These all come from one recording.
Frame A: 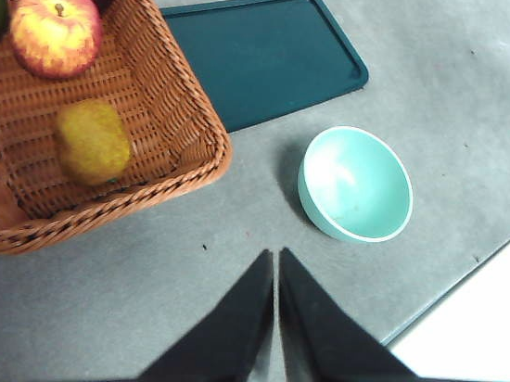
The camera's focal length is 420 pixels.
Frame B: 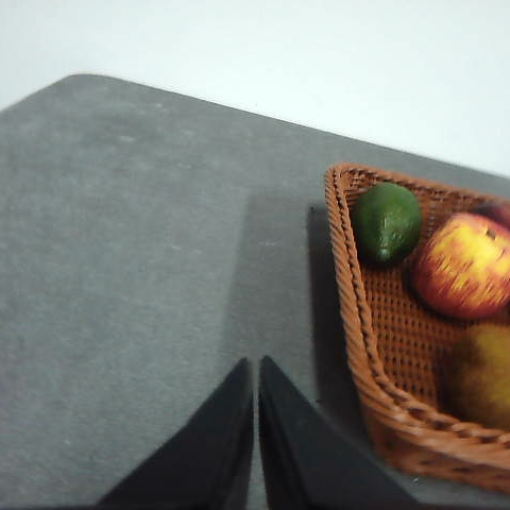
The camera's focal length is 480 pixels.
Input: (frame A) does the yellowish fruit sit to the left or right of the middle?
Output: left
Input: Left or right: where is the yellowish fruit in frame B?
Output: right
